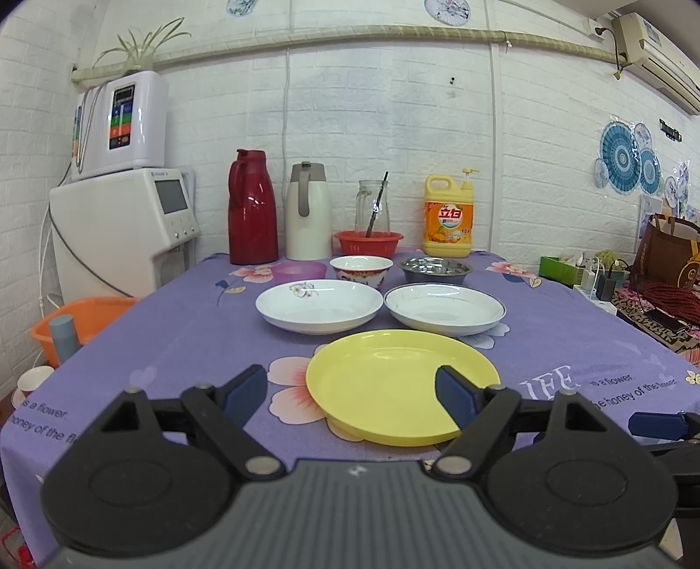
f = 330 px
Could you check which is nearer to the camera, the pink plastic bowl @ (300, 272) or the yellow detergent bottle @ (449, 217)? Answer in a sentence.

The pink plastic bowl is nearer.

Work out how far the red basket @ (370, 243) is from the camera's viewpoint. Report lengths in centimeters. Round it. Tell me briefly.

80cm from the camera.

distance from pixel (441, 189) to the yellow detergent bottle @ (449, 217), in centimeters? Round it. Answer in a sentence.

They're about 8cm apart.

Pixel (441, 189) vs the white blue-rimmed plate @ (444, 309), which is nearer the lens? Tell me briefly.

The white blue-rimmed plate @ (444, 309), I think.

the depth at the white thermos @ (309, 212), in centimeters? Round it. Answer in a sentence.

It's roughly 77cm from the lens.

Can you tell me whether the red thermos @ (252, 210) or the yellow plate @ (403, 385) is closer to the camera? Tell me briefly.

The yellow plate, it seems.

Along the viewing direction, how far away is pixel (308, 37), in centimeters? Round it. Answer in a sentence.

Its depth is about 75cm.

